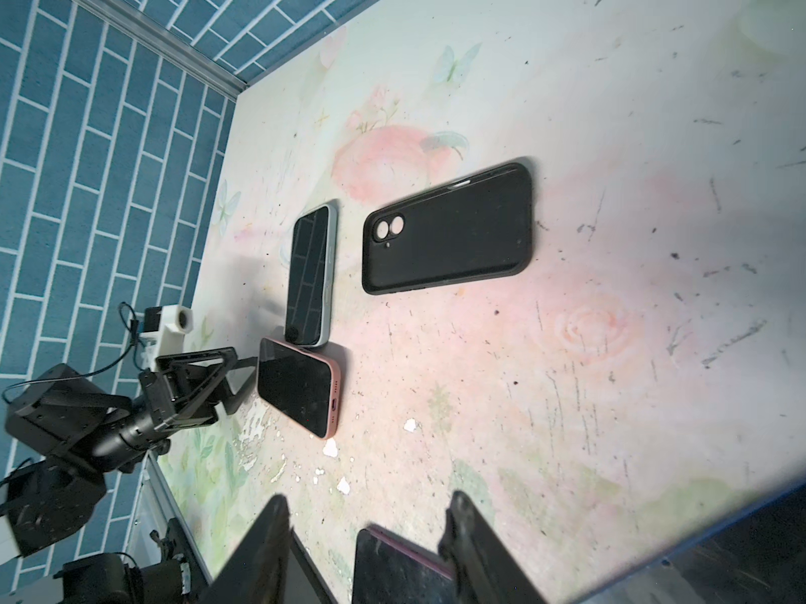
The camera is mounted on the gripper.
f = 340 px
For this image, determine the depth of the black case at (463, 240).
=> 26.1 centimetres or so.
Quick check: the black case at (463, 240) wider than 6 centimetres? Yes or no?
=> Yes
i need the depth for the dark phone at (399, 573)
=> Estimated at 25.3 centimetres.
